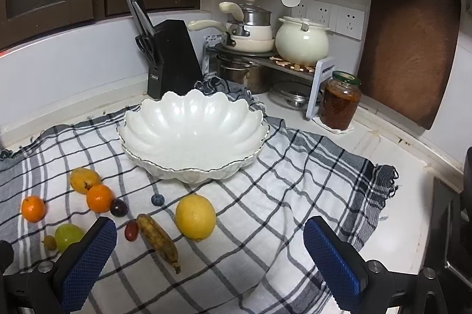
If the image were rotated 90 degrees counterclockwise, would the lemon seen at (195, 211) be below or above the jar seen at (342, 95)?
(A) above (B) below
(B)
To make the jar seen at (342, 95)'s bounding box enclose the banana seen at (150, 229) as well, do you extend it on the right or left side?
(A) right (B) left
(B)
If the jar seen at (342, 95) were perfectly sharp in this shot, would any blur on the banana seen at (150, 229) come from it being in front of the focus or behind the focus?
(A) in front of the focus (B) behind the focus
(A)
